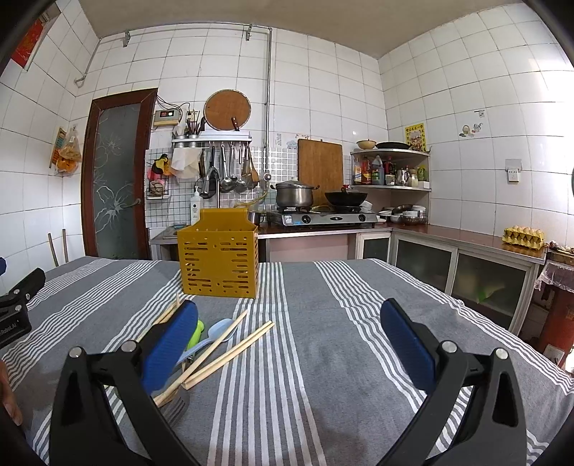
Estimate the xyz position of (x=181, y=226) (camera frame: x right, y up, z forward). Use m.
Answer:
(-0.750, 0.064, 1.432)

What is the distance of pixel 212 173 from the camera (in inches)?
56.25

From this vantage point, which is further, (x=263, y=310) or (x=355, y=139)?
(x=355, y=139)

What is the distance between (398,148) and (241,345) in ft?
6.37

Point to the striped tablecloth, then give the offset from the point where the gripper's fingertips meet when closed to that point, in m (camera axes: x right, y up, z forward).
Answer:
(323, 358), offset (0.041, -0.109, 0.100)

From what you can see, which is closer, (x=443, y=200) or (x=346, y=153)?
(x=443, y=200)

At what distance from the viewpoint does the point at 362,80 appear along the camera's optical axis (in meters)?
1.87

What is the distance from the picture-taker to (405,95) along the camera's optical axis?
169.7cm

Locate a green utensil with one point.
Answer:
(197,328)

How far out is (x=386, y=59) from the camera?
1769mm

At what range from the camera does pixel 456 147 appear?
130.4 centimetres

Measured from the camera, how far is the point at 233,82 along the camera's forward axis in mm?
1457

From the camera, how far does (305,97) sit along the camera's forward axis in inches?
66.52

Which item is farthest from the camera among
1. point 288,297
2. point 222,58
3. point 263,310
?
point 222,58

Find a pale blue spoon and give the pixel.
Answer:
(219, 332)

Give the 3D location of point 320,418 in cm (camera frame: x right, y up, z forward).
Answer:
(2.8, -16.1, 14.3)

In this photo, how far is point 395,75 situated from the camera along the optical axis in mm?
1729

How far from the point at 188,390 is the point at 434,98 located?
2.34 metres

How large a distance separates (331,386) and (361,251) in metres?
1.28

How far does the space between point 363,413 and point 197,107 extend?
187.0 centimetres
